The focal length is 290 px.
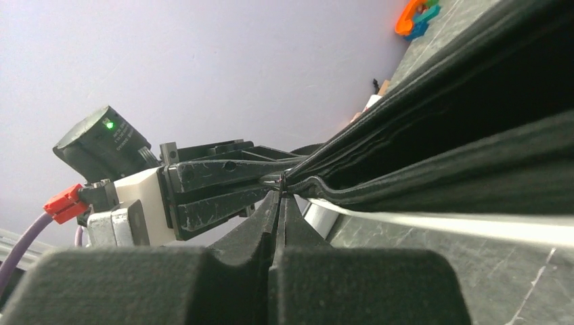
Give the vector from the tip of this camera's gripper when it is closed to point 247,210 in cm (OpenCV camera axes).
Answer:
(-3.5, 2.6, 11.9)

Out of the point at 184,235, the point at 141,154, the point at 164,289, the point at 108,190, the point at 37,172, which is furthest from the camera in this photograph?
the point at 37,172

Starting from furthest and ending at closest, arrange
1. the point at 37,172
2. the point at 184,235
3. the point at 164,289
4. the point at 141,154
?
1. the point at 37,172
2. the point at 141,154
3. the point at 184,235
4. the point at 164,289

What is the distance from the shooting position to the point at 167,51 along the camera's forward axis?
66.7cm

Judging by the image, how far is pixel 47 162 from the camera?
0.64 meters

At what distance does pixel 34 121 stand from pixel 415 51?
2.898ft

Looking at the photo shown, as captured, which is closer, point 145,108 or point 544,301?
point 544,301

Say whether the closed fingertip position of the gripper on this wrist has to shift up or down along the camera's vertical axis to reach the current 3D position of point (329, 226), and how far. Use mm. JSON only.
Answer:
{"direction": "down", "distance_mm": 128}

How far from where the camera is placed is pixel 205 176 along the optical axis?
22.8cm

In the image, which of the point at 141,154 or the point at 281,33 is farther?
the point at 281,33

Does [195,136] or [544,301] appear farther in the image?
[195,136]

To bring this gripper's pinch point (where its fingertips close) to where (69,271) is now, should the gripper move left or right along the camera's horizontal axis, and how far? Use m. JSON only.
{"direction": "left", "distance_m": 0.019}

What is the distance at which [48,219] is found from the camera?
0.600ft

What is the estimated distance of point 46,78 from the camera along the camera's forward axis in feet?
2.02

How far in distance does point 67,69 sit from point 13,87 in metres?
0.11

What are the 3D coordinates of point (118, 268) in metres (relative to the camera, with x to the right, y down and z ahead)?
(-0.019, 0.012, 0.032)

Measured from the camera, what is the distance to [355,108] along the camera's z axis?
0.81 meters

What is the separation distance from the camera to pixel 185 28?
2.196ft

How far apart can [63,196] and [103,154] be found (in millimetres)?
95

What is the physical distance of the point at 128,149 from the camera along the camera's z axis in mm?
272

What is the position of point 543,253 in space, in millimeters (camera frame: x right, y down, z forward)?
(258, 95, 299)

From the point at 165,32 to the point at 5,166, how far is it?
448mm

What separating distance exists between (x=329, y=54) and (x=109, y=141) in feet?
2.05

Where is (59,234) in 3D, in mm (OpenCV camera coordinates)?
(-533, 168, 666)

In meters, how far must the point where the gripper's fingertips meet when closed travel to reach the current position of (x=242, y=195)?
0.10

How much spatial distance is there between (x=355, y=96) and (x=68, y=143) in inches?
26.72

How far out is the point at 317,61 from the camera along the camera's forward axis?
29.92 inches
